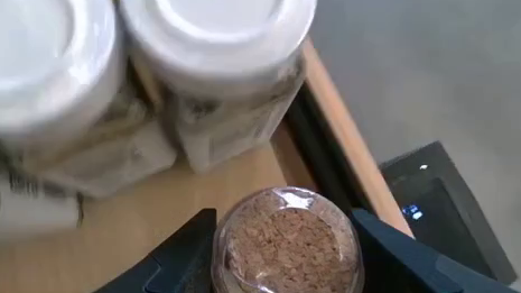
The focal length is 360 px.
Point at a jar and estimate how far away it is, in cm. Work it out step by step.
Location: (288, 267)
Endpoints: (214, 287), (359, 246)
Size in pixels = sqrt((359 - 214)**2 + (287 - 246)**2) = 151 px
True size ~ 3.7 cm
Depth = focal length * true size / size in pixels = 360 * 3.7 / 151 = 8.8 cm
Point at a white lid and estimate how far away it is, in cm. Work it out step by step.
Location: (217, 12)
Endpoints: (124, 19), (312, 19)
Size in pixels = 312 - 124 = 188 px
True size ~ 4.3 cm
Depth = focal length * true size / size in pixels = 360 * 4.3 / 188 = 8.2 cm
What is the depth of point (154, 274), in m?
0.066
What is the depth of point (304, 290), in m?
0.084
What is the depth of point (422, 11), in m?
1.212
